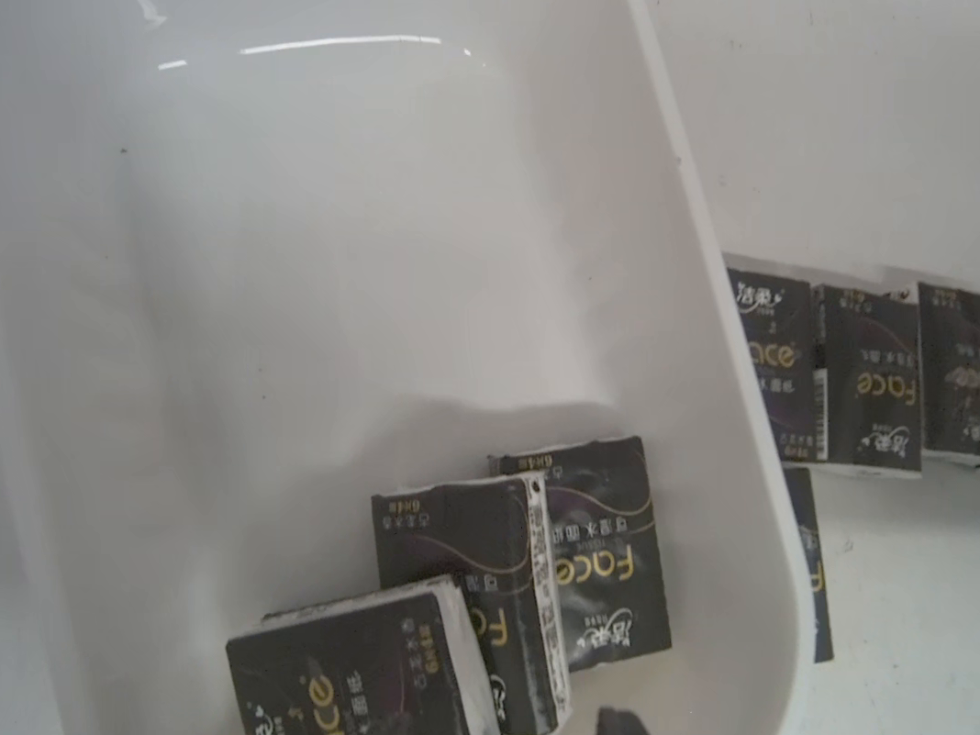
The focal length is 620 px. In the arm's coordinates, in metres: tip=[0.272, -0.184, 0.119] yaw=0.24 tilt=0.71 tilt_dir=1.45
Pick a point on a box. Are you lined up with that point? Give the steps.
Box: at (346, 664)
Spot straight below the gripper: (381, 624)
Gap right in the picture: about -0.008 m
Gap up in the picture: about -0.010 m
Picture right, in the arm's axes = (cos(yaw), sin(yaw)) = (cos(0.24), sin(0.24)) = (0.971, 0.238)
Picture up, in the arm's axes = (-sin(yaw), cos(yaw)) = (-0.238, 0.971)
Move = gap right * picture right + gap up * picture up = -0.008 * (0.971, 0.238) + (-0.010) * (-0.238, 0.971) = (-0.005, -0.012) m
Goal = tip + move = (0.272, -0.184) + (-0.005, -0.012) = (0.267, -0.196) m
Length of the move = sqrt((-0.005)^2 + (-0.012)^2) = 0.013 m
Lined up (within 0.02 m)? 0.013 < 0.02, so yes
